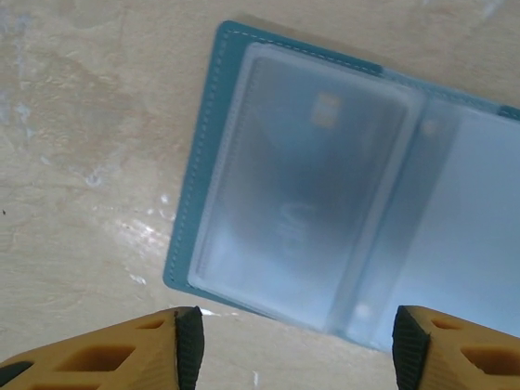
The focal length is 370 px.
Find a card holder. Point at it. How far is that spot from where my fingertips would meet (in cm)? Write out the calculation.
Where the fingertips would meet: at (297, 323), depth: about 9.4 cm
Card holder: at (354, 189), depth: about 13.1 cm
Ahead = object depth - fingertip depth = 13.1 - 9.4 = 3.7 cm
Right of the fingertips: about 2.0 cm
Down from the fingertips: about -3.5 cm
Distance = sqrt(ahead^2 + right^2 + down^2) = sqrt(3.7^2 + 2.0^2 + (-3.5)^2) = 5.5 cm
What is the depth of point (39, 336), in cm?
16.3
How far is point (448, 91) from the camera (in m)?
0.129
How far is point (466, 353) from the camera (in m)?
0.069
